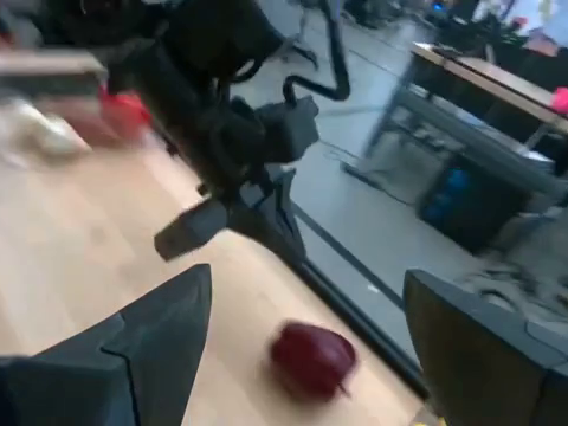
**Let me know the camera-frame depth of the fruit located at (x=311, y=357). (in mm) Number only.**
355

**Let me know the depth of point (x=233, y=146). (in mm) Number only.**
295

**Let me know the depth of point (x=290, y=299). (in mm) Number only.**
471

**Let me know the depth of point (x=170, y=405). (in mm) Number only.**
76

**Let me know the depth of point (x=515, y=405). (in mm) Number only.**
65

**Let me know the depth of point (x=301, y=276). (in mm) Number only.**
503

